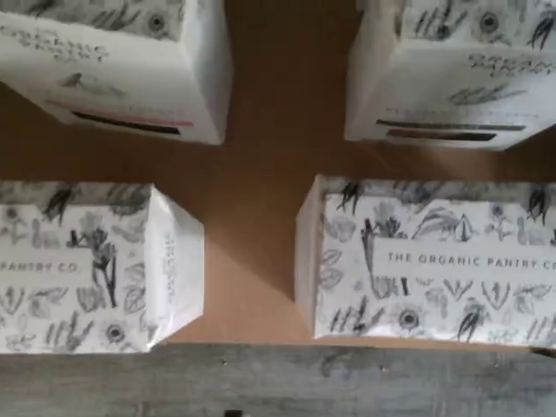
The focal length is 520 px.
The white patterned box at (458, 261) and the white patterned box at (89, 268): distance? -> Estimated: 13.8 cm.
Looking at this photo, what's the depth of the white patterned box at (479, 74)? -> 25.2 cm from the camera.
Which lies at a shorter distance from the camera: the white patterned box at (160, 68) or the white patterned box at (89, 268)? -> The white patterned box at (89, 268) is the nearer one.
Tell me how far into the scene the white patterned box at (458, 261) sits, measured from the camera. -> Looks like 20.0 cm.
